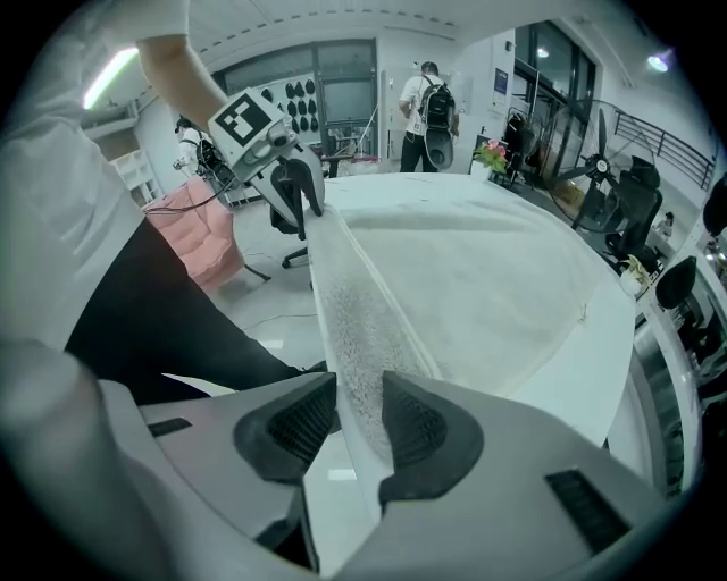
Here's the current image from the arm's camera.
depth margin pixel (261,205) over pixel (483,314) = 220.0 centimeters.
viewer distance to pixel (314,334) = 92.8 centimeters.
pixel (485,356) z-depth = 11.5 centimeters.
